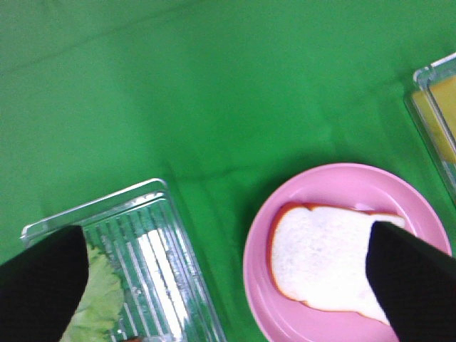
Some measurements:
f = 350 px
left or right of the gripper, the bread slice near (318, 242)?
Right

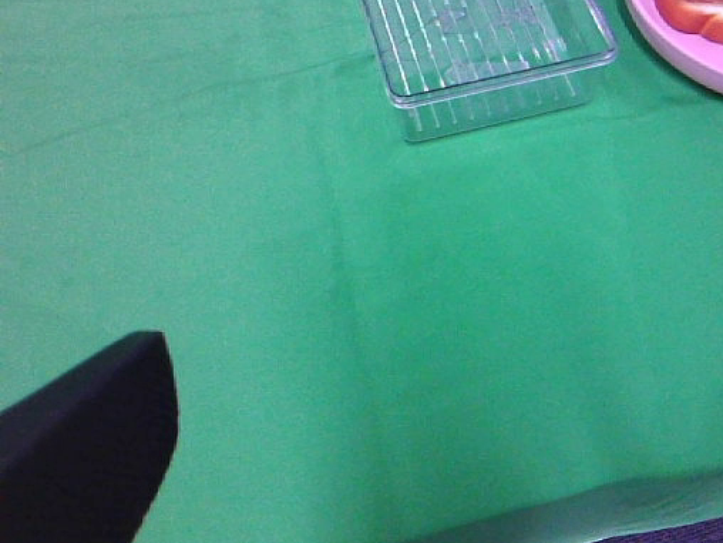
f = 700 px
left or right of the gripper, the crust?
Right

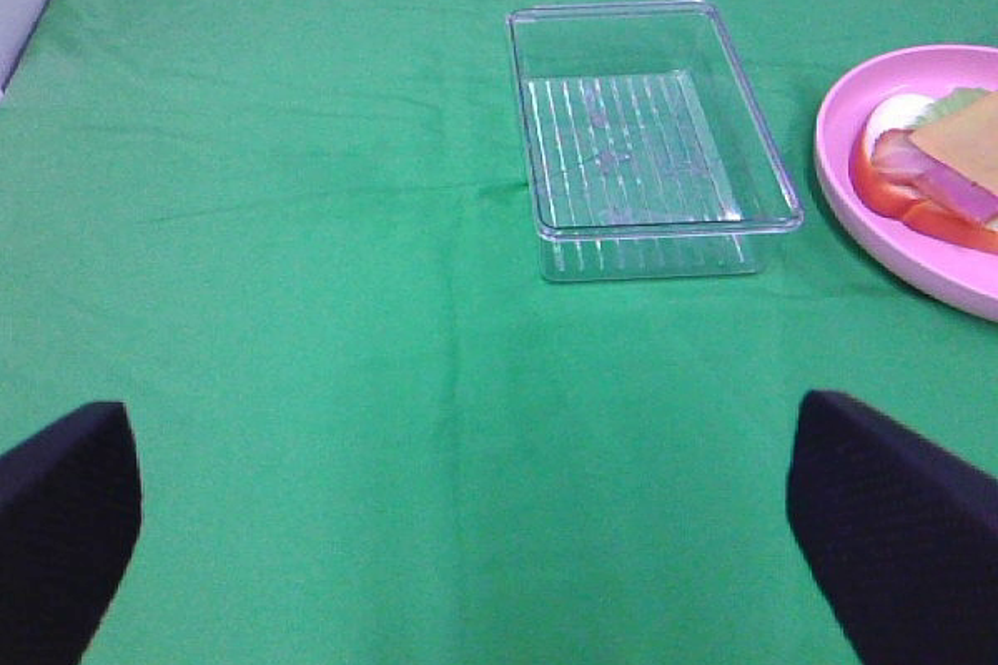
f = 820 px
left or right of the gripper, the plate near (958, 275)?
Right

